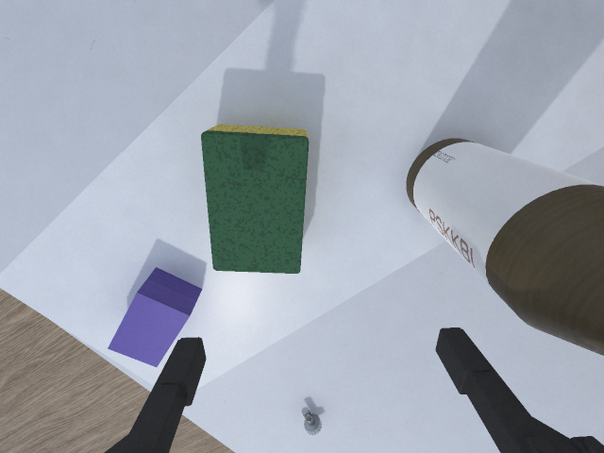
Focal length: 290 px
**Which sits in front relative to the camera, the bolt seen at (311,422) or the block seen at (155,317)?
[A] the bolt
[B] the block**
B

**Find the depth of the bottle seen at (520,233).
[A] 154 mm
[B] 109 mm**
B

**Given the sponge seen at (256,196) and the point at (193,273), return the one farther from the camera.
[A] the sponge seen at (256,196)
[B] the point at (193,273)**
B

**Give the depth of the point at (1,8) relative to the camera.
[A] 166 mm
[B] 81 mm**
A

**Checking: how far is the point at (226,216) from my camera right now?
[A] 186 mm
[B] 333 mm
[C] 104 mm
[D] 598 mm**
A

